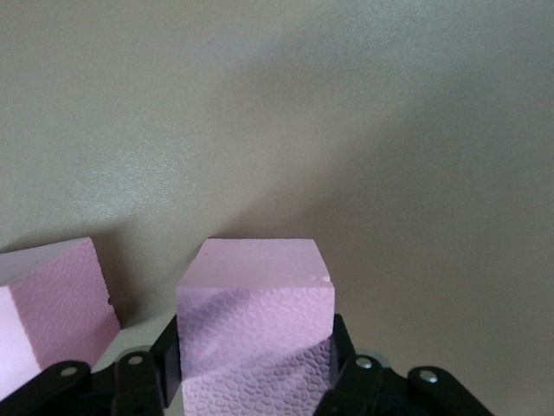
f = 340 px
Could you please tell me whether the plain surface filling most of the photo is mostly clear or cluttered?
Mostly clear
Estimate the camera's range to point (x=63, y=278). (in meters) Format: JSON
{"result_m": 0.157}
How far back from the lens is point (x=309, y=18) (meters)? Format: JSON
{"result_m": 0.163}
How far into the scene is the pink cube at (x=255, y=321), counting from the camera (meters)? Format: JSON
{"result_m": 0.129}
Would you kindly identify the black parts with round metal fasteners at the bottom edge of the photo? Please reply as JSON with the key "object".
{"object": "parts of the gripper"}
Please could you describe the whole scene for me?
Two pinkish-purple blocks with textured sides appear along the lower part of the view, next to black gripper parts with metal screws. Behind them is a plain beige-grey surface with soft shadows and faint shiny patches.
